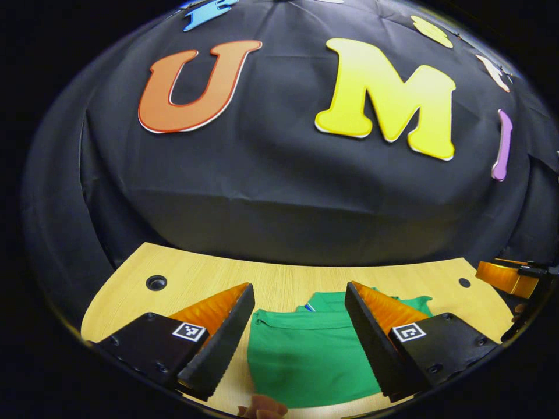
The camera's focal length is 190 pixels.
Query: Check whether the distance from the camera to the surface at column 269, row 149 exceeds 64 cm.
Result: no
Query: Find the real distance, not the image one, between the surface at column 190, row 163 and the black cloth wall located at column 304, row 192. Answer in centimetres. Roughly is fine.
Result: approximately 25 cm
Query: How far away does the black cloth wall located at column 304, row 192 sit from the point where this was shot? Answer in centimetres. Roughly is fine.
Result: approximately 35 cm
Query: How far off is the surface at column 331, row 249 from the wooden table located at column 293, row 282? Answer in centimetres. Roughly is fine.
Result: approximately 12 cm
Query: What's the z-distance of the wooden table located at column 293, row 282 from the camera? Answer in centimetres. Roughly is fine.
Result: approximately 38 cm
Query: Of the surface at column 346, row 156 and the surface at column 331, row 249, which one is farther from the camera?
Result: the surface at column 331, row 249
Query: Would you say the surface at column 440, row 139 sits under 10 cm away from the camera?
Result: no
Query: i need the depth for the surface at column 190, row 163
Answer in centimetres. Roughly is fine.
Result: approximately 35 cm
